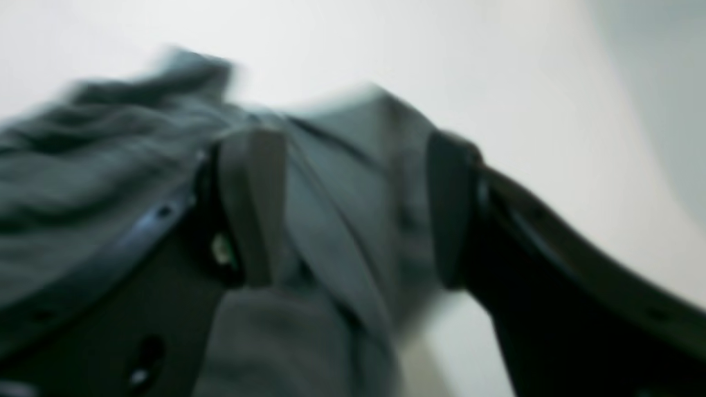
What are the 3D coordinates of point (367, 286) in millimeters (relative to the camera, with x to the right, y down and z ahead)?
(9, 51, 222)

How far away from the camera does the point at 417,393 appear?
0.688 ft

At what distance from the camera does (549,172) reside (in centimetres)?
26.7

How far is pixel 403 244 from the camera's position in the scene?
0.234 m

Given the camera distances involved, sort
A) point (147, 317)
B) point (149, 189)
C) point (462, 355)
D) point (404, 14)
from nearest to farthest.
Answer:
point (147, 317), point (462, 355), point (149, 189), point (404, 14)

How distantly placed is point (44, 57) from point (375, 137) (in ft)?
1.473

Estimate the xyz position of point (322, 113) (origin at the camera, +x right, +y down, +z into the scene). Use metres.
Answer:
(-0.025, -0.072, 0.315)

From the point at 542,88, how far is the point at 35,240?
0.408 meters

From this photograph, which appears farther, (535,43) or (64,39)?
(64,39)

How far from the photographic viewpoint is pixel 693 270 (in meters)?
0.219

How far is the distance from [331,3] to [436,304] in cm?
36.1

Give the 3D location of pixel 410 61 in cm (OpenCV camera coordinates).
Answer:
(5.4, -12.9, 35.1)

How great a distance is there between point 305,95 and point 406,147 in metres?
0.129

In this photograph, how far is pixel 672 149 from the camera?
262mm

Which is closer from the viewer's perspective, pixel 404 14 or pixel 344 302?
pixel 344 302

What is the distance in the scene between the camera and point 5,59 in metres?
0.464

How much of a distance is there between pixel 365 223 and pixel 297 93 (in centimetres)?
16.8

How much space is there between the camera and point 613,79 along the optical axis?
30.4cm

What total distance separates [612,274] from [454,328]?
0.569 ft

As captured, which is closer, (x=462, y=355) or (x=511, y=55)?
(x=462, y=355)

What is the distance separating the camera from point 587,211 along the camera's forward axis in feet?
0.811

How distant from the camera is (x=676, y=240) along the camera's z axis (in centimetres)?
23.0

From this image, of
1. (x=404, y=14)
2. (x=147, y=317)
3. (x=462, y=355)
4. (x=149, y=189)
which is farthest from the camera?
(x=404, y=14)
